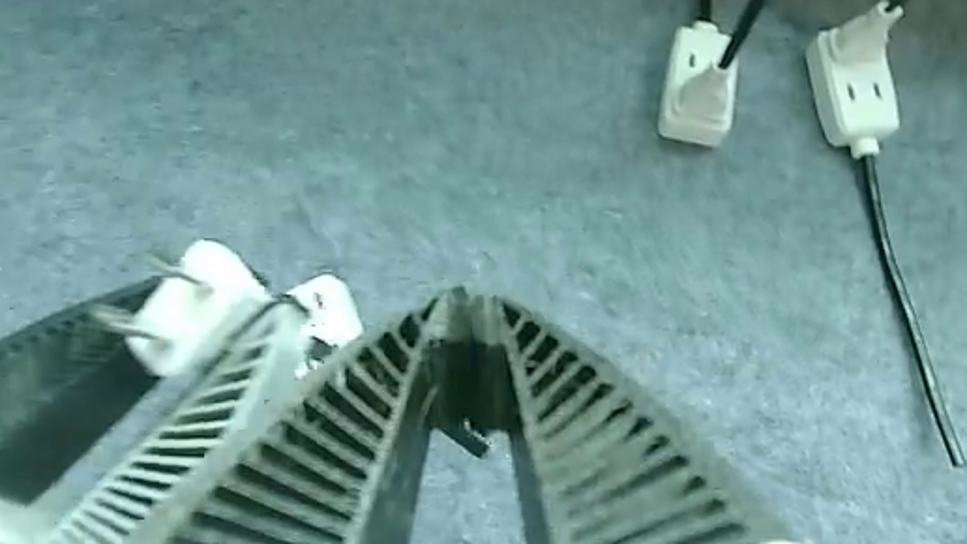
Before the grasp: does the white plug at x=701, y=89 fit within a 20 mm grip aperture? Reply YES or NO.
NO.

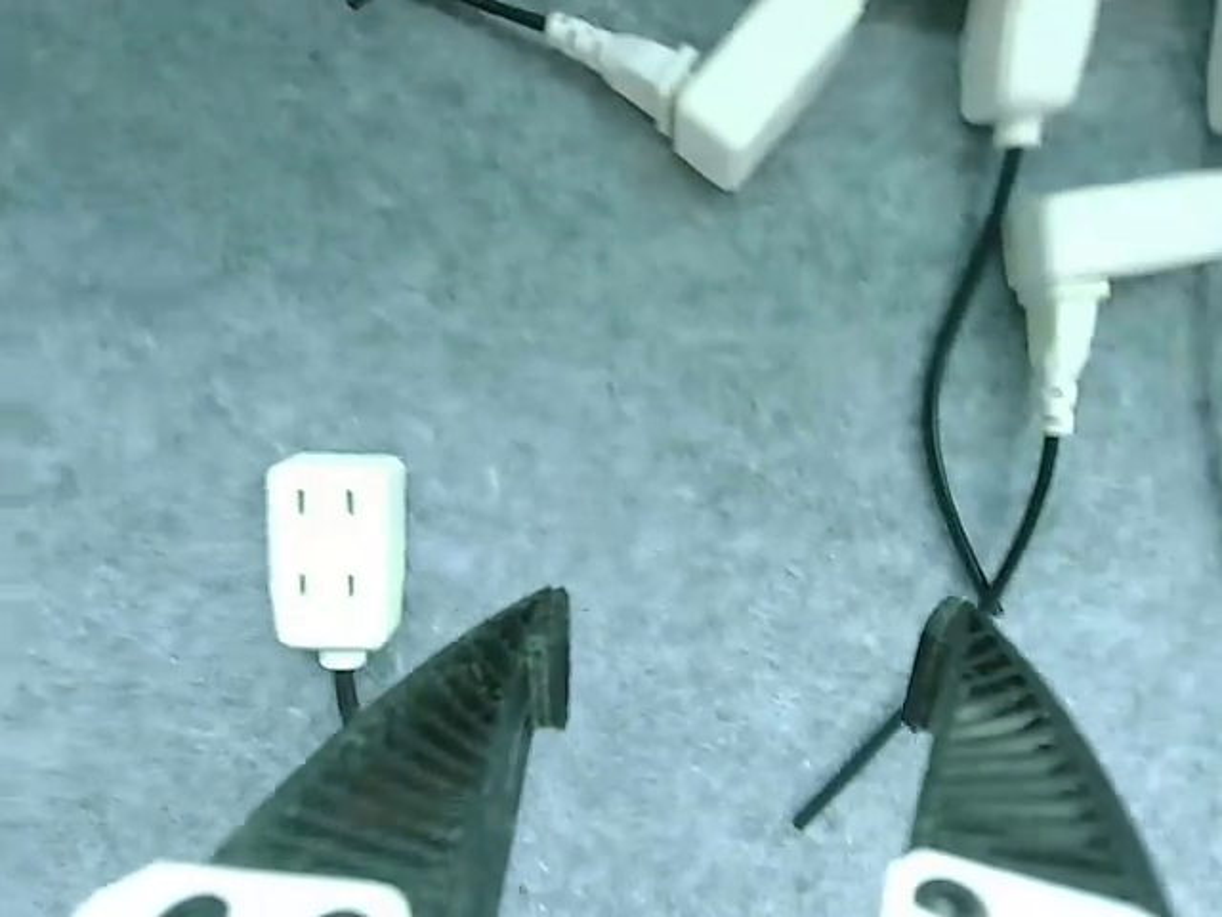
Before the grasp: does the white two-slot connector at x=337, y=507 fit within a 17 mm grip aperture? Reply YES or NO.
NO.

